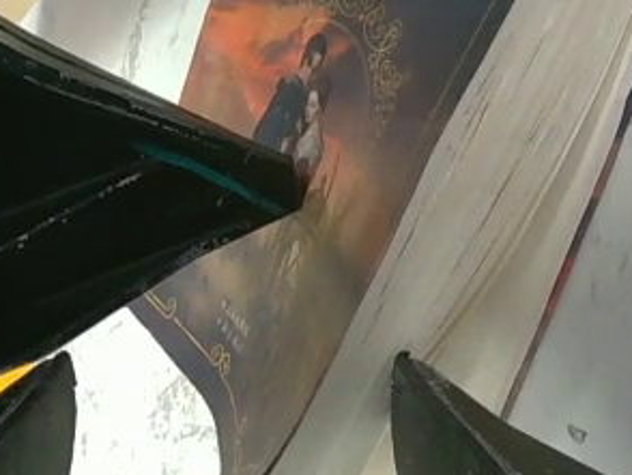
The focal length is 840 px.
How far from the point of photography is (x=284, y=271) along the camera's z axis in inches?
7.55

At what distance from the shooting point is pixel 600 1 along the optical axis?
0.475 feet

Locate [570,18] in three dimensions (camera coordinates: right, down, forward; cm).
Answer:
(4.2, -3.7, 14.5)

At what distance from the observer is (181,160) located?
16.8cm

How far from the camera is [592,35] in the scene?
5.77 inches

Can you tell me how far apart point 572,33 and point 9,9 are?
9.57 inches

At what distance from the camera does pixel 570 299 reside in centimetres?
15.4

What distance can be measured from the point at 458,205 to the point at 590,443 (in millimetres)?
47

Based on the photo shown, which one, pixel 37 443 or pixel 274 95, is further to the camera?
pixel 274 95

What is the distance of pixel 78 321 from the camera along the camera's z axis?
0.16 meters

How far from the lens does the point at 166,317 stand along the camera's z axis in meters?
0.24

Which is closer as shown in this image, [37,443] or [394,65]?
[37,443]

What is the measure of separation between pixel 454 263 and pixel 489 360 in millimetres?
20

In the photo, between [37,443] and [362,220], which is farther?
[362,220]

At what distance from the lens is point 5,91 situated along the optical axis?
0.466ft

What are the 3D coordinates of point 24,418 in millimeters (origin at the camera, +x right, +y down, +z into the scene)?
(-39, 24, 110)

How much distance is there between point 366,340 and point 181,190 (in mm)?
48

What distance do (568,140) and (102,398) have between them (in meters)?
0.23

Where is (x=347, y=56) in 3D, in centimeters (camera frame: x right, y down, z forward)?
(0.6, -3.9, 18.5)

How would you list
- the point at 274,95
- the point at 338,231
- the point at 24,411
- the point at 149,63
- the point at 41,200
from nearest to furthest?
the point at 24,411 → the point at 41,200 → the point at 338,231 → the point at 274,95 → the point at 149,63

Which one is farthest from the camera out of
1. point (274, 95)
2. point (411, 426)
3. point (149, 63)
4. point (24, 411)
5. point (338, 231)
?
point (149, 63)

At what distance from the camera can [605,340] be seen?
0.15 meters

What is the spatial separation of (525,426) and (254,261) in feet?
0.26
